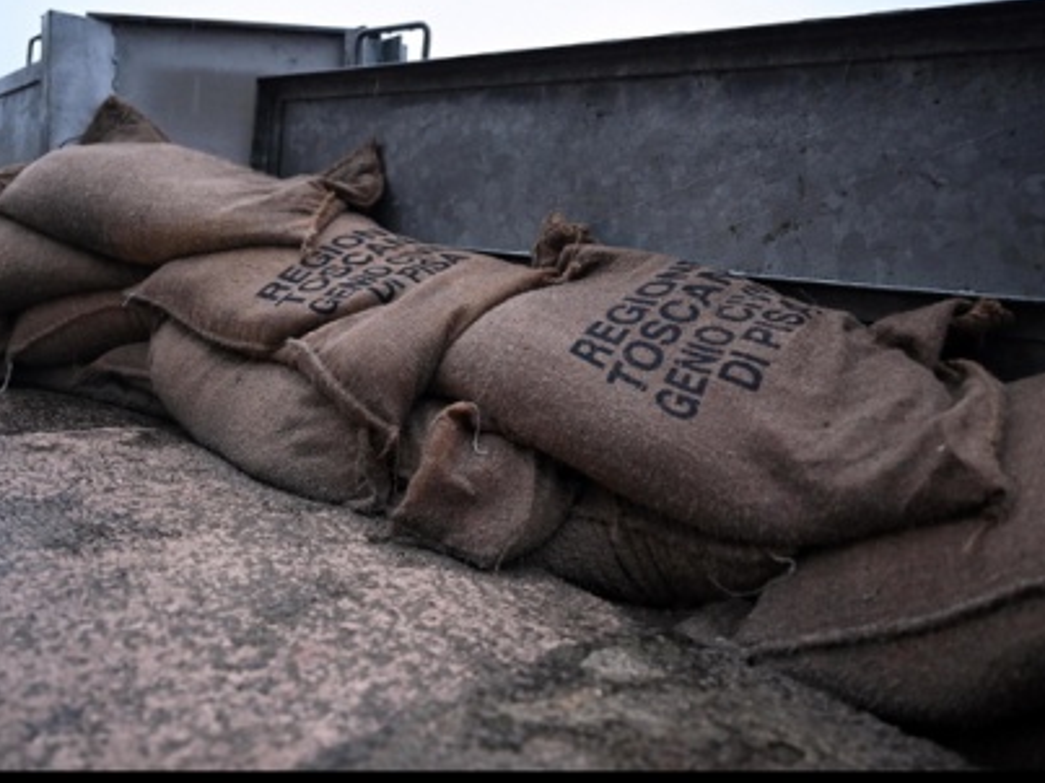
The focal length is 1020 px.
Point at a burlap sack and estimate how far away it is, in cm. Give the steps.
Position in the image: (729, 403)
Opposite edges: (455, 340), (1004, 475)
Size in the image = √((1004 − 455)² + (475 − 340)²) = 565 px
Real size ≈ 50.0 cm
Distance = focal length × real size ÷ size in the image = 1020 × 50.0 ÷ 565 = 90.3 cm
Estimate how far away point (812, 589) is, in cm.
80.5
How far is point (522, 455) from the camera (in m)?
0.95
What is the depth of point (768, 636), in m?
0.81
